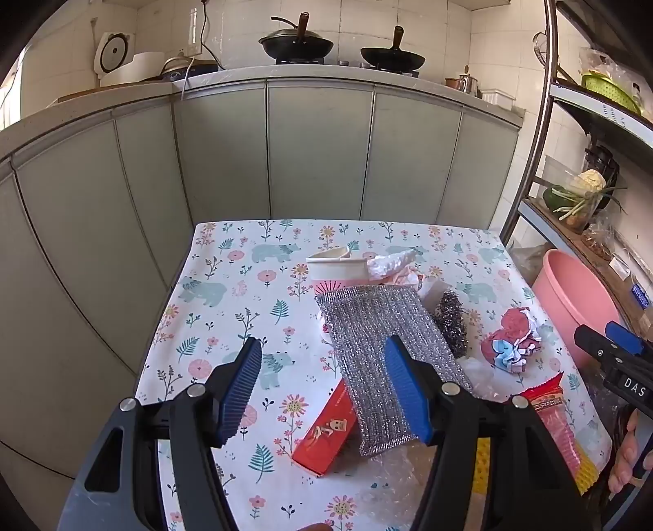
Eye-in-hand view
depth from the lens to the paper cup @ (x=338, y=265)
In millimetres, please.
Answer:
203 mm
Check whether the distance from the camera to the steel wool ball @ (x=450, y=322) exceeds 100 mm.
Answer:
yes
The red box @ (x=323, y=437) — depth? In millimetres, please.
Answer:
132 mm
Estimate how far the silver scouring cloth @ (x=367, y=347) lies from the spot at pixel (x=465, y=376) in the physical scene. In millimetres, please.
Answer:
75 mm
